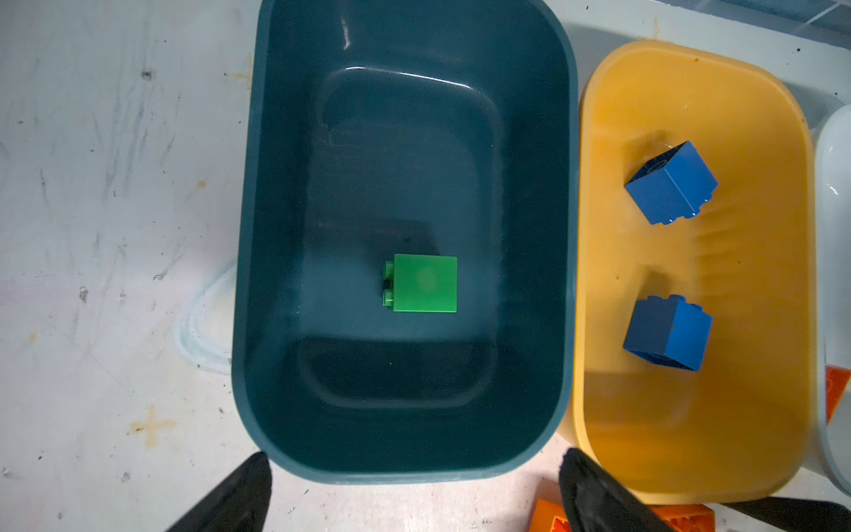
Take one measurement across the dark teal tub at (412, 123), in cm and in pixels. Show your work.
Actual size ~ 16.5 cm
Opposite edges: (240, 237), (575, 244)
Apparent size = sqrt((575 - 240)**2 + (244 - 237)**2) = 335 px
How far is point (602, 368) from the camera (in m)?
0.23
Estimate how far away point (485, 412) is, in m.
0.19
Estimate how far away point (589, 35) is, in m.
0.24
